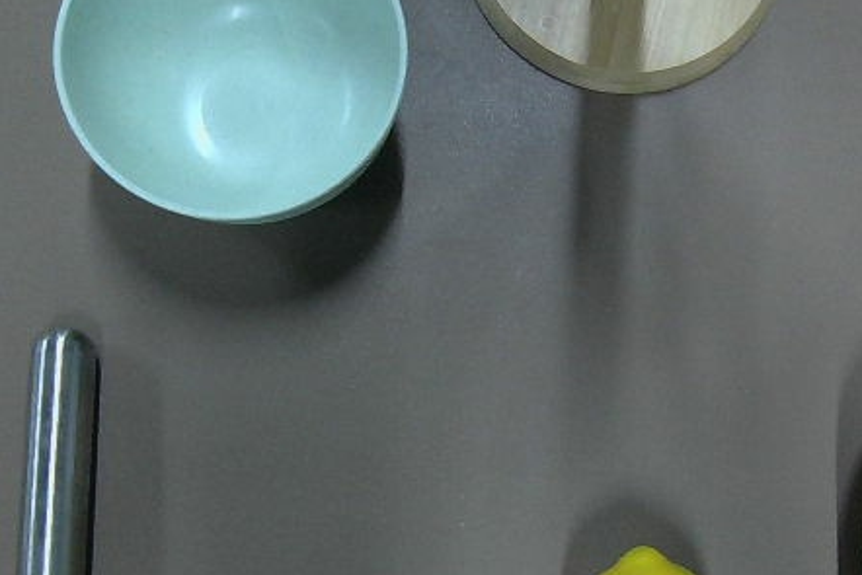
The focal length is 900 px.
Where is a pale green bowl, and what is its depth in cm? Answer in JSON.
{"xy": [229, 53], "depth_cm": 39.5}
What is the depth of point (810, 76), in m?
0.421
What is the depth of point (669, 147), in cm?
41.3
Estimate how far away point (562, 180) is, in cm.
40.8
